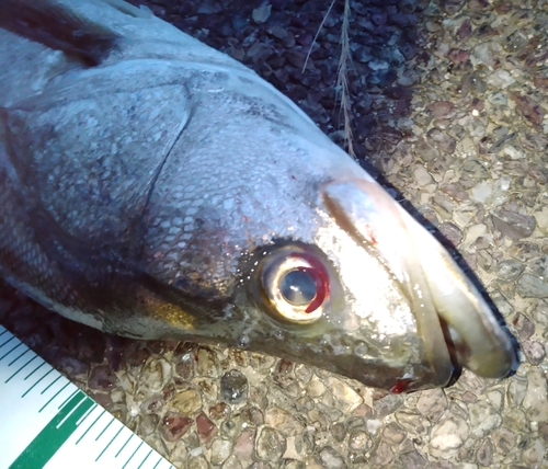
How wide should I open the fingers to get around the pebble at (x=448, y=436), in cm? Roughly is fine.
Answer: 1 cm
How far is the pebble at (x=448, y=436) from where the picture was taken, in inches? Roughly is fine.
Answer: 10 in
